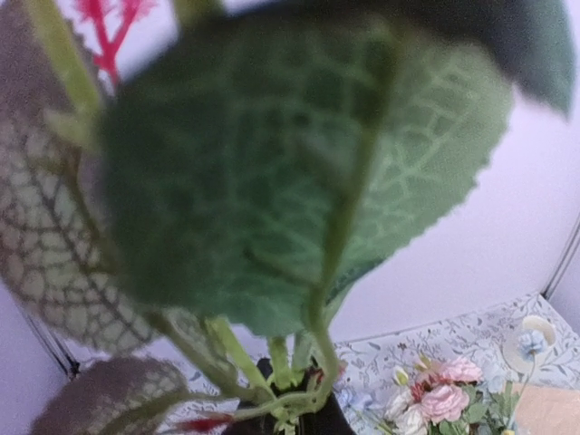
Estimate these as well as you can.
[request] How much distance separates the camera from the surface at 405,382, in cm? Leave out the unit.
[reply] 40.7
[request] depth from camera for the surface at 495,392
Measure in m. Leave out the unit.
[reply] 0.352
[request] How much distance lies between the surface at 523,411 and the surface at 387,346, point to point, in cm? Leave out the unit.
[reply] 30.4
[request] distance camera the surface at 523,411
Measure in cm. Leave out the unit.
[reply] 35.5
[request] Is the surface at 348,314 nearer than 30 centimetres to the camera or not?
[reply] Nope.
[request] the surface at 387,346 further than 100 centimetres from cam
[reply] Nope.
